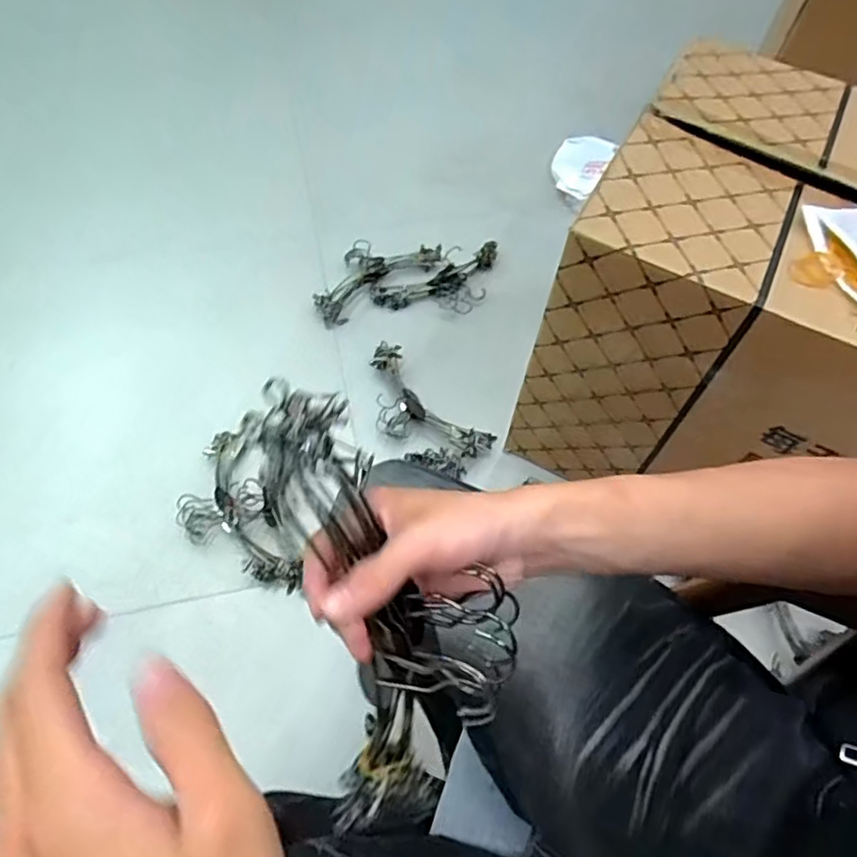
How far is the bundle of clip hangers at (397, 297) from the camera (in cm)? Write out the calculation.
Endpoints: (316, 309), (483, 291)
Real size ~ 35.5 cm
Size in the image = sqrt((483 - 316)**2 + (309 - 291)**2) = 168 px
Focal length ~ 620 px
Depth = focal length * real size / size in the image = 620 * 35.5 / 168 = 131.0 cm
